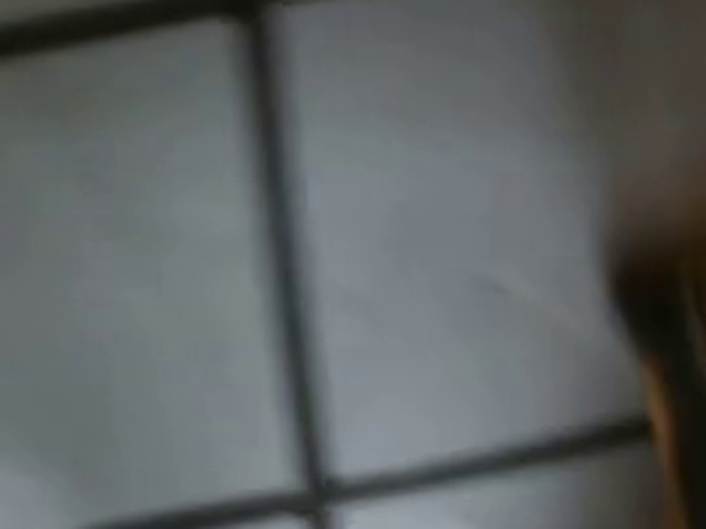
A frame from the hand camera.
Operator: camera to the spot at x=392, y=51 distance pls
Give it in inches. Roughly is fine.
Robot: approx. 5 in
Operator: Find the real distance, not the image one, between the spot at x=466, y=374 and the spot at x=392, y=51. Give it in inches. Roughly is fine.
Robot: approx. 1 in
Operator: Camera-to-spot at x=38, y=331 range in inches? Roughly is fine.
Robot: approx. 5 in
